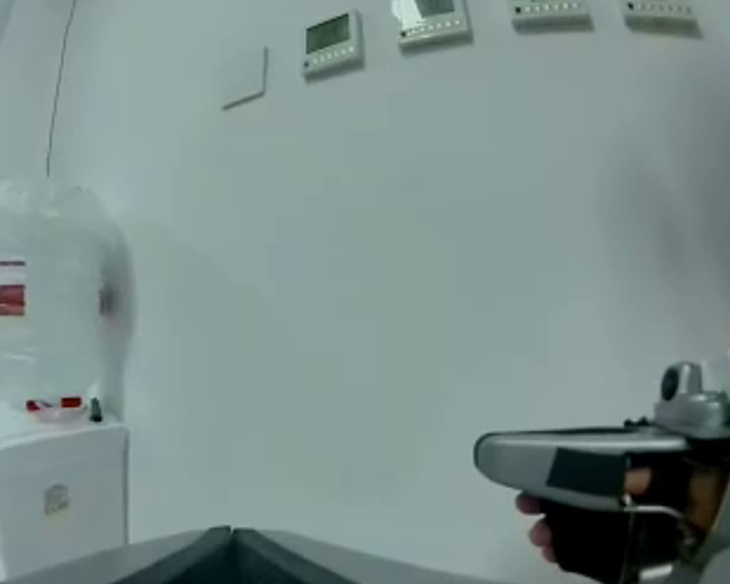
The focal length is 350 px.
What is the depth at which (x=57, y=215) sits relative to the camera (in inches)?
17.49

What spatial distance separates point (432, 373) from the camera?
389 millimetres

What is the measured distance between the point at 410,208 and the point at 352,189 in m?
0.08

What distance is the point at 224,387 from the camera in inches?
19.03

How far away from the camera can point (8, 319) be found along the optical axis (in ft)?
1.30

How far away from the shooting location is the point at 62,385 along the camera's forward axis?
0.46 meters

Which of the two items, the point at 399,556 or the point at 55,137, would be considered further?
the point at 55,137

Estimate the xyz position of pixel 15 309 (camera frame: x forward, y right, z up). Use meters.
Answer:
(0.402, -0.566, -0.006)

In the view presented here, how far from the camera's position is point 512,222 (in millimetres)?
379

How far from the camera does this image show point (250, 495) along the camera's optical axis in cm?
44.7

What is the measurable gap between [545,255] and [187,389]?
1.709 feet

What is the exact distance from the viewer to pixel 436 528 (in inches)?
14.21

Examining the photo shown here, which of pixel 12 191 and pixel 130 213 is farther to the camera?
pixel 130 213

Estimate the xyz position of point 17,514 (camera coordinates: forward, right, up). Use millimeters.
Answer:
(327, -557, -372)

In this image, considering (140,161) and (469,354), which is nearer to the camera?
(469,354)

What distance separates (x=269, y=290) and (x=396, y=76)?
0.32 m

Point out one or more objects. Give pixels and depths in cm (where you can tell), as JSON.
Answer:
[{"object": "white cabinet", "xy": [45, 481], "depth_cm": 38.6}, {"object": "large clear plastic bag", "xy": [36, 307]}]

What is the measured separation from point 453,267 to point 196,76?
55.8cm
